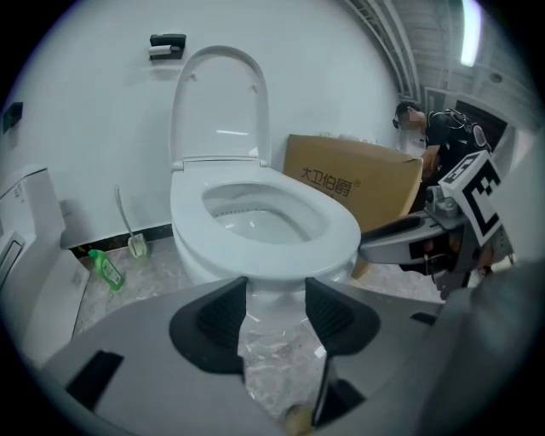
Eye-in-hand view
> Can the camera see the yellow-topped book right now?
Nope
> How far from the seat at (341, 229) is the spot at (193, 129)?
21.2 inches
